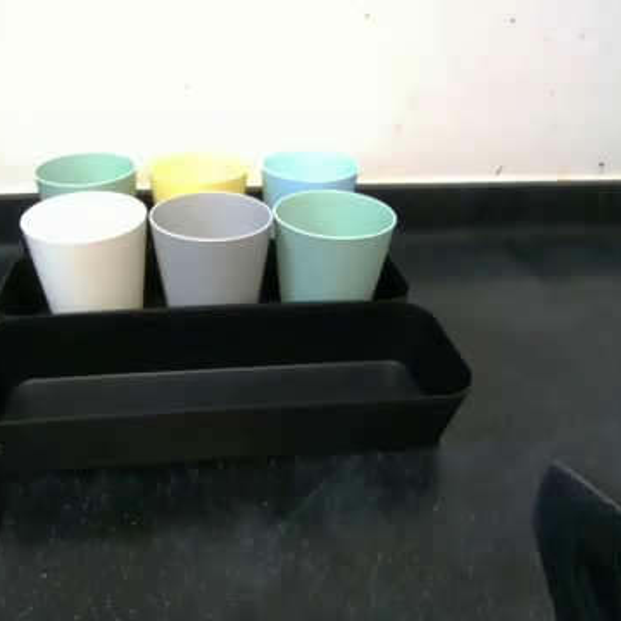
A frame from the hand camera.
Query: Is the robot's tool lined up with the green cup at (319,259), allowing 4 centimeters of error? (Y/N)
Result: N
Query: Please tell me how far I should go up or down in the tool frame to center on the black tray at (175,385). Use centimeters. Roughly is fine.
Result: down: 12 centimeters
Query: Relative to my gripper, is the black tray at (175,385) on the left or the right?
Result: left
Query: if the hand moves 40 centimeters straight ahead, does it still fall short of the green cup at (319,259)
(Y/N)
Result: N
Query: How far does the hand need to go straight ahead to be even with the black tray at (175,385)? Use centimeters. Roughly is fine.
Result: 21 centimeters
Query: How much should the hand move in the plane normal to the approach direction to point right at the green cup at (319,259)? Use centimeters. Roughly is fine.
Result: right: 3 centimeters, down: 5 centimeters
